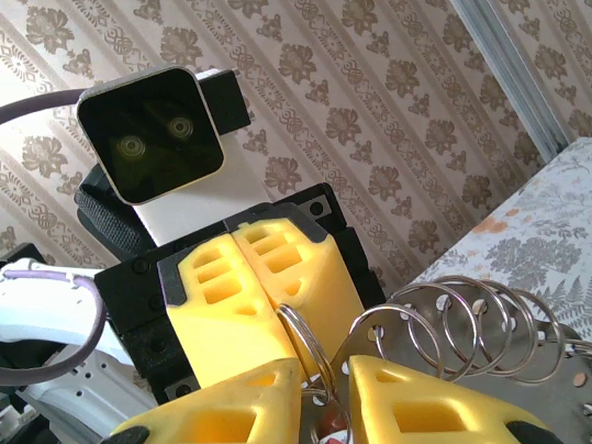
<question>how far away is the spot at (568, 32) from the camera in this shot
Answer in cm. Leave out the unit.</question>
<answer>64.1</answer>
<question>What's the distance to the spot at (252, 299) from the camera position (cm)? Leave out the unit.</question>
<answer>10.9</answer>
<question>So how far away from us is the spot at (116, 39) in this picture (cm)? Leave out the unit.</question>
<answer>69.2</answer>
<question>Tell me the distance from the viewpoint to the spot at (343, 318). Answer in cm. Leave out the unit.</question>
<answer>11.7</answer>
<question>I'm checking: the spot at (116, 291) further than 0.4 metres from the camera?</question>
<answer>No.</answer>
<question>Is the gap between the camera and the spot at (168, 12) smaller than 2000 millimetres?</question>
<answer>Yes.</answer>
